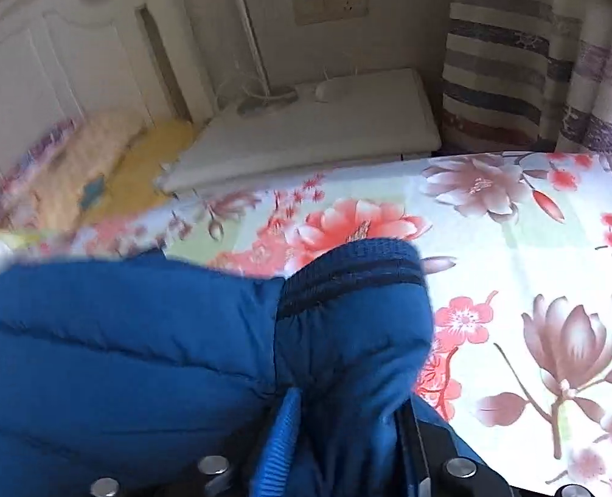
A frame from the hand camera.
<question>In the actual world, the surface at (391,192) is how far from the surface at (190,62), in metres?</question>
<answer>approx. 0.856 meters</answer>
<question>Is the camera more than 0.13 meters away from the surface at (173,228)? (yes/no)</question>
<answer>yes</answer>
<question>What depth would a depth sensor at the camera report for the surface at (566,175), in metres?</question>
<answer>approx. 0.215 meters</answer>
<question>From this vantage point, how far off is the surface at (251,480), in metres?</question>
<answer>approx. 0.070 meters</answer>
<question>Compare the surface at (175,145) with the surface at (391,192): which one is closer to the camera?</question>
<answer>the surface at (391,192)</answer>
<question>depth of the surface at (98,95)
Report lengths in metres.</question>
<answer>approx. 0.948 meters</answer>
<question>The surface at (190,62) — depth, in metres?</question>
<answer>approx. 0.871 meters</answer>
